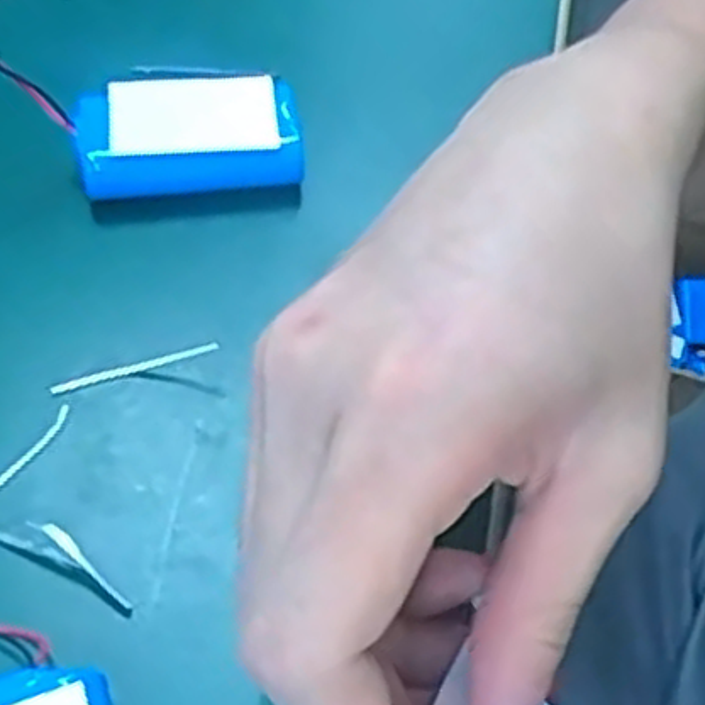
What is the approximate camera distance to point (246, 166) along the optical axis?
35.4cm

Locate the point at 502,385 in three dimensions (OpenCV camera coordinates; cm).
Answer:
(2.5, 0.5, 18.6)

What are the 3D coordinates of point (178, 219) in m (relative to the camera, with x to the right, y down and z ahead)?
(-0.054, -0.042, 0.358)

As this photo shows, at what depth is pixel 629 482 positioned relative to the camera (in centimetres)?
21.3

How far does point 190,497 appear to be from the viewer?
0.308 meters

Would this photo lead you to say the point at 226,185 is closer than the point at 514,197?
No

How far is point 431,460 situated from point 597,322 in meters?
0.044

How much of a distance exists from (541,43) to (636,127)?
35.1 cm

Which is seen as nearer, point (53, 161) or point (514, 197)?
point (514, 197)

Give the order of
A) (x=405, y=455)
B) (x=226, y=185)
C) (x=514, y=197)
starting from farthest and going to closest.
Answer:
1. (x=226, y=185)
2. (x=514, y=197)
3. (x=405, y=455)

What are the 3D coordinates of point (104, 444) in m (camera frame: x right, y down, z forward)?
(-0.068, 0.025, 0.315)

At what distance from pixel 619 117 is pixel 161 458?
0.156 m

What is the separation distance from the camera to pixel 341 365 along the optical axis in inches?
7.56

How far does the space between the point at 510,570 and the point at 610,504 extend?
0.023 meters

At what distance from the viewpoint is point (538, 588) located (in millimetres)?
215

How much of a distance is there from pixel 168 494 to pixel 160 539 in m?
0.013

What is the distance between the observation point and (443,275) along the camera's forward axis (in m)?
0.200

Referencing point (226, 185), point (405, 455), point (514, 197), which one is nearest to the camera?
point (405, 455)

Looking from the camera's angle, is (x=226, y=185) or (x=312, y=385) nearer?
(x=312, y=385)

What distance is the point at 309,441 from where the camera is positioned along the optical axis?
0.194 meters

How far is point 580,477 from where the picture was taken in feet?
0.695

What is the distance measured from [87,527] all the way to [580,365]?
0.513 ft

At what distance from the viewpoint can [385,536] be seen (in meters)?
0.179
